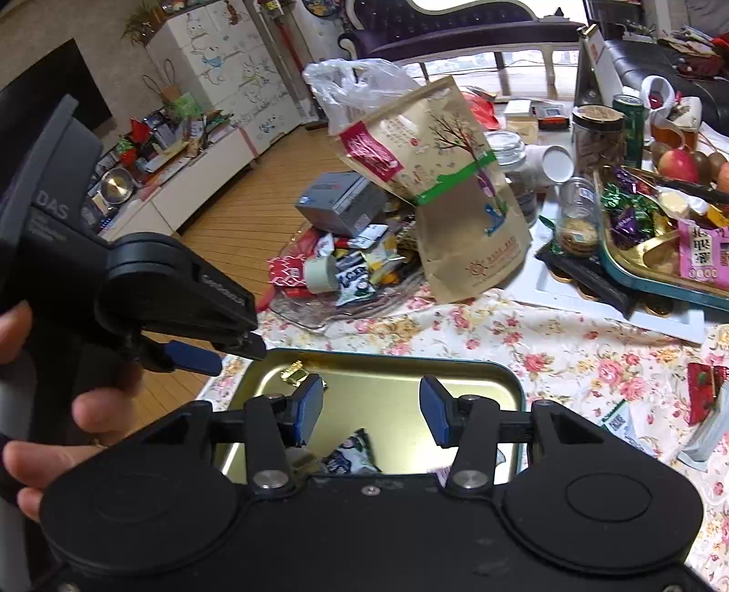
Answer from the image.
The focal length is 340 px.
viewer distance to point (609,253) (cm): 29.5
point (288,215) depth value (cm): 139.8
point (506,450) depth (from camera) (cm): 26.9
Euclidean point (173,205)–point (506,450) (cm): 197.3
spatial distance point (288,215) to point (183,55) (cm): 150.3
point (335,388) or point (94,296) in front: point (94,296)
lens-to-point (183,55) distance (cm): 152.1
